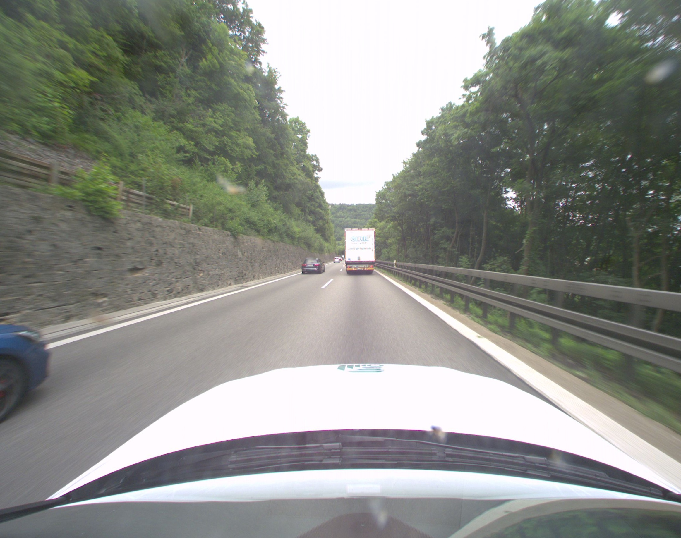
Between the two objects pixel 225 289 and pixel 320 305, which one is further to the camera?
pixel 225 289

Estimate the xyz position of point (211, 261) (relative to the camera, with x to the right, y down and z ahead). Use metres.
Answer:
(-6.16, -0.40, 14.08)

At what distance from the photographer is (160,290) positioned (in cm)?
1023

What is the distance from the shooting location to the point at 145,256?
32.6 feet

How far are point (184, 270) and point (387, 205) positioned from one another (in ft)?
112

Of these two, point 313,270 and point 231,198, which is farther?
point 313,270

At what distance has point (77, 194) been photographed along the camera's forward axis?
7765mm

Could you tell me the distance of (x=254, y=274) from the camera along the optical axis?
19.2 m

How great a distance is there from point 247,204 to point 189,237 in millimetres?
10913

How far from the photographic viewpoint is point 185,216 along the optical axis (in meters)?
14.3

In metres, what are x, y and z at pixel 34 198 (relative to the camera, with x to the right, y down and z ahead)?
(-7.01, -1.62, 6.90)

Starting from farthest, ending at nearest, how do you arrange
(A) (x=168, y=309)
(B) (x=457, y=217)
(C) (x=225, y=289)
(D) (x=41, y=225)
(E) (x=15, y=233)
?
1. (B) (x=457, y=217)
2. (C) (x=225, y=289)
3. (A) (x=168, y=309)
4. (D) (x=41, y=225)
5. (E) (x=15, y=233)

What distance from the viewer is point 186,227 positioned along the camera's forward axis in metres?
12.7

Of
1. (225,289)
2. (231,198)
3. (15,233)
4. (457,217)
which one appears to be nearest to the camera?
(15,233)

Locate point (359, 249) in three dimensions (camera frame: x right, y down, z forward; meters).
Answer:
(1.62, -1.55, 23.16)

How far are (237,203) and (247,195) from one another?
5.71 metres

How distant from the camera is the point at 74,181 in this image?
29.1ft

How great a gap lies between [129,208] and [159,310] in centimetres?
467

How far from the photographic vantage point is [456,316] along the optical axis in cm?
694

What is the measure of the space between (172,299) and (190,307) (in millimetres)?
1834

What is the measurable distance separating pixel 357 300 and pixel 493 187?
13137mm

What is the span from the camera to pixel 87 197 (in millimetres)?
8277

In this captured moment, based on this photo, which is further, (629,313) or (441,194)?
(441,194)
